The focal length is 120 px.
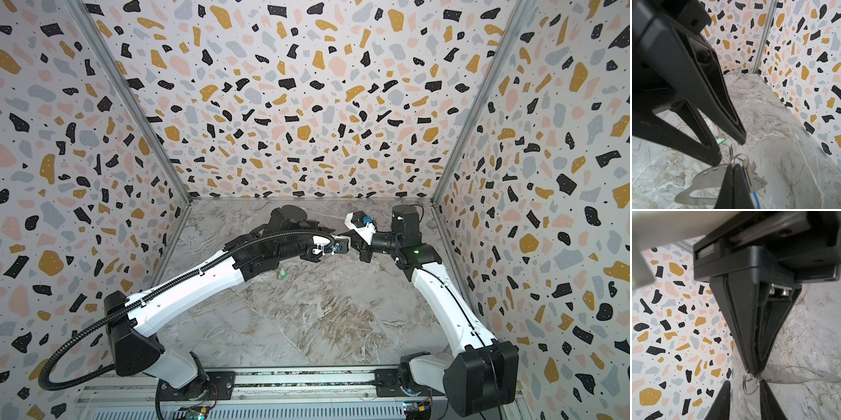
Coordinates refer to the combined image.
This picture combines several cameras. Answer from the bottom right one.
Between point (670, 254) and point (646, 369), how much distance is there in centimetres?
47.7

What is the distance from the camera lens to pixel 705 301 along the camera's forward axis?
25.18 inches

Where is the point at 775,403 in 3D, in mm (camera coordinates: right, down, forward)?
(23, 49, 66)

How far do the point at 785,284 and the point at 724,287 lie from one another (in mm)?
40

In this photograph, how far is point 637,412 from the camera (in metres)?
0.398

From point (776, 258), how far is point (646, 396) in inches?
22.57

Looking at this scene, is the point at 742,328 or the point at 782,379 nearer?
the point at 742,328

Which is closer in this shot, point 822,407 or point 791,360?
point 822,407

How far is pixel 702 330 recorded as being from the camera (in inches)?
23.40

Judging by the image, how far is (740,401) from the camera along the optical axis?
507 mm

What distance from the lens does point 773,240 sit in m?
0.061

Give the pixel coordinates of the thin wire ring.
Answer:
[744, 383]

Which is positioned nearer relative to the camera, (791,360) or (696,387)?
(791,360)

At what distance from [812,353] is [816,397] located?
108 millimetres

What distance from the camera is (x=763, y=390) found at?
0.077m

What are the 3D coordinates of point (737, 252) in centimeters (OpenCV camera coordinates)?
(0.1, -3.0, 6.2)

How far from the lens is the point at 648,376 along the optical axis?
43.9 centimetres

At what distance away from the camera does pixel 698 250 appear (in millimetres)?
96
